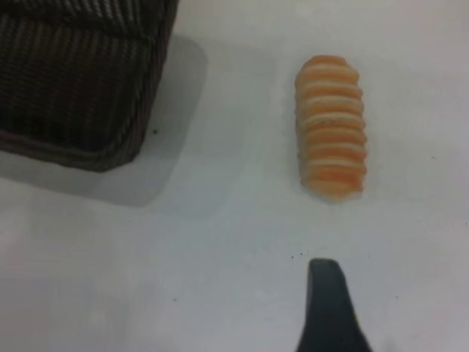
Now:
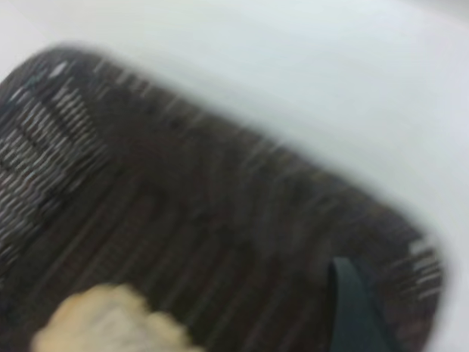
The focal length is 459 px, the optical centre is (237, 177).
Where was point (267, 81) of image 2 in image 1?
out of view
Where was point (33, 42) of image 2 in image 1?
out of view
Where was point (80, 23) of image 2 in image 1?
out of view
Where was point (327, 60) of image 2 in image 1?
out of view
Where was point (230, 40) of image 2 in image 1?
out of view
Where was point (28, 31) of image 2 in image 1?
out of view
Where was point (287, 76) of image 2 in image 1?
out of view
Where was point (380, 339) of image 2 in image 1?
on the gripper
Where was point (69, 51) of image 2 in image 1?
out of view
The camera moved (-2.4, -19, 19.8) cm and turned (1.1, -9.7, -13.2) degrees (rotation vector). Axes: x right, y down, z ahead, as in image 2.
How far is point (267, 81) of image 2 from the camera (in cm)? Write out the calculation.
In image 1: out of view, so can't triangulate
Estimated depth: about 39.8 cm
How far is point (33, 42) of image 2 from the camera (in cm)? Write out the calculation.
In image 1: out of view, so can't triangulate
Estimated depth: about 45.7 cm
